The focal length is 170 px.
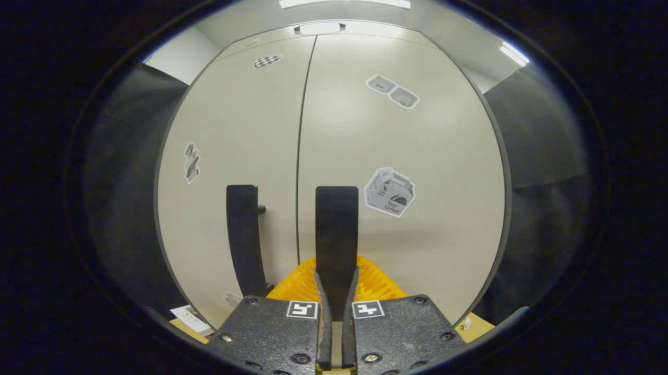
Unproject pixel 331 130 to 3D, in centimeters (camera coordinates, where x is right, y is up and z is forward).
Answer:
(-0.3, 6.0, 14.6)

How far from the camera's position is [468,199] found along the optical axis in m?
0.130

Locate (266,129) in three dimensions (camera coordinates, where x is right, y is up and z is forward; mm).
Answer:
(-69, 67, 152)

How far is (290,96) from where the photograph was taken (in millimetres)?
153

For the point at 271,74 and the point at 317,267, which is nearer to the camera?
the point at 317,267

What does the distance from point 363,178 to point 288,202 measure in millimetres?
69

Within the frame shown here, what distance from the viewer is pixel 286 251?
5.53 inches

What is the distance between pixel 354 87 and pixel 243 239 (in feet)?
0.620

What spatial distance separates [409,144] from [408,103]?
5.5cm

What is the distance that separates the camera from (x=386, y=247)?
13.4 centimetres

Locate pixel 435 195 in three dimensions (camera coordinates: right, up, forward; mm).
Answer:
(93, -8, 134)

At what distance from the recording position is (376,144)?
142mm

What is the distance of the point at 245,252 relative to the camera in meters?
0.099

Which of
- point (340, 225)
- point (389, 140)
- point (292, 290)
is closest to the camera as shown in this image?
point (292, 290)

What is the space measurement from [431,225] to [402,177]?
0.058 meters

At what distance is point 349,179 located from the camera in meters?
0.141

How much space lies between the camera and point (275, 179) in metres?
0.146

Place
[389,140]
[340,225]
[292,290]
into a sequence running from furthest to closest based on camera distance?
[389,140] → [340,225] → [292,290]

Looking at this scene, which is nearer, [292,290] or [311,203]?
[292,290]

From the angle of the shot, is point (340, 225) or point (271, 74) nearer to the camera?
point (340, 225)

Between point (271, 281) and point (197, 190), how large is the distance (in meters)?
0.146

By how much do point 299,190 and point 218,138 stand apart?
12.8 cm

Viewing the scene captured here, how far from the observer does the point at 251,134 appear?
0.153 metres
